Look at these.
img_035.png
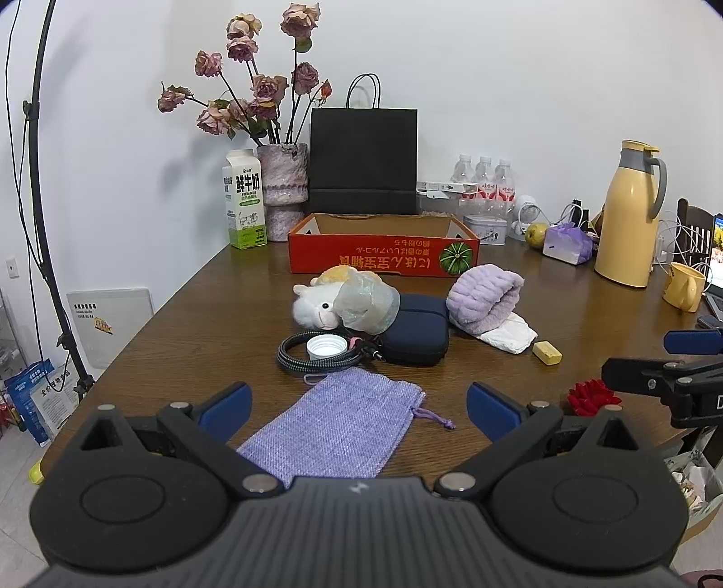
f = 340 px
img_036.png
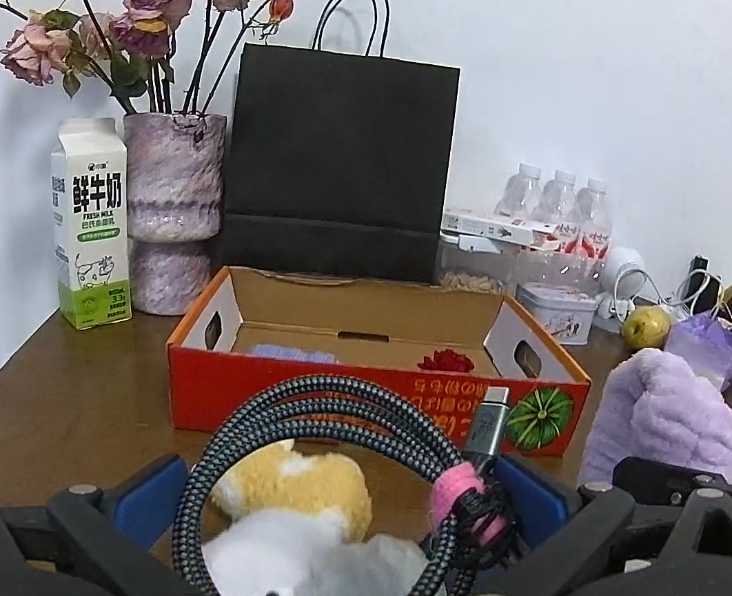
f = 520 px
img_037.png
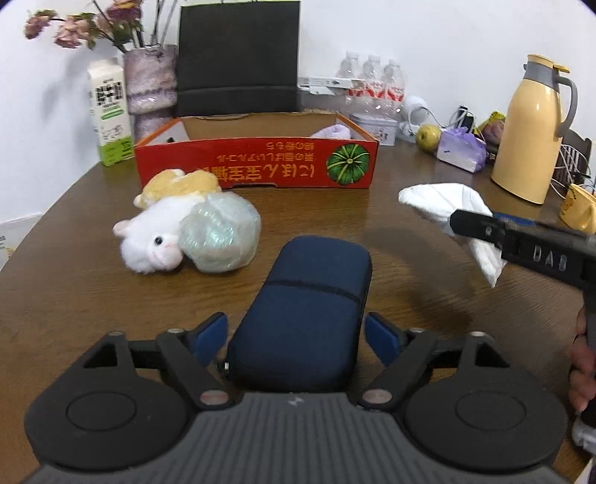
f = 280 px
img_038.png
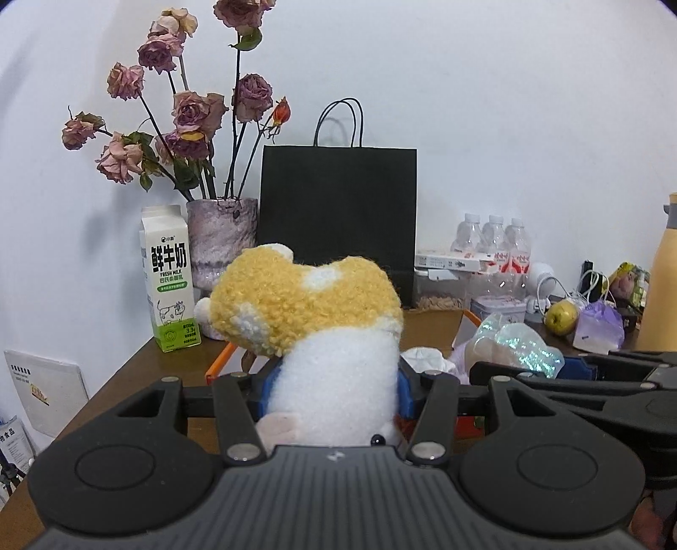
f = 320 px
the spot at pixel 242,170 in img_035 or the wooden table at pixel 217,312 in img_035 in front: The wooden table at pixel 217,312 in img_035
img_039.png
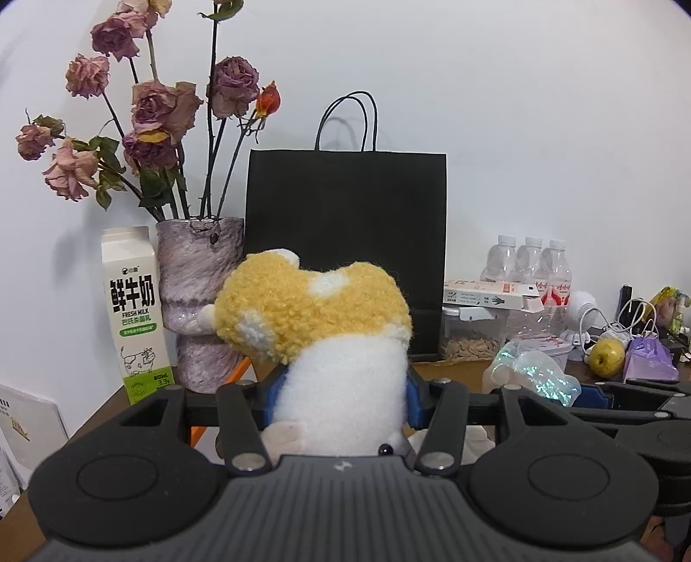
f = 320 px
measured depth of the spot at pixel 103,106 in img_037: 39.7 cm
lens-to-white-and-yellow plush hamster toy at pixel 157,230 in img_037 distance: 20.1 cm
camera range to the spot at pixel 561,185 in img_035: 87.3 cm
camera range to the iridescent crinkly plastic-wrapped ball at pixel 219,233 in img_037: 18.0 cm
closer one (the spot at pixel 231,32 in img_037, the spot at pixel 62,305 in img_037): The spot at pixel 62,305 in img_037
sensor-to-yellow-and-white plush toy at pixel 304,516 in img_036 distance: 23.3 cm
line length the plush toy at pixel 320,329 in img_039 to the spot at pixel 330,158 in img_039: 30.2 cm
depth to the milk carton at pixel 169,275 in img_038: 44.2 cm
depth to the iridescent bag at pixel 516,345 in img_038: 15.2 cm
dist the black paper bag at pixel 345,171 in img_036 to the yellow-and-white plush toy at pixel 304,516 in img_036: 42.2 cm
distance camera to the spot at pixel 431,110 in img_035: 79.1 cm
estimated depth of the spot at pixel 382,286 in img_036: 57.4 cm
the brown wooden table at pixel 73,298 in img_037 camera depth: 18.4 cm
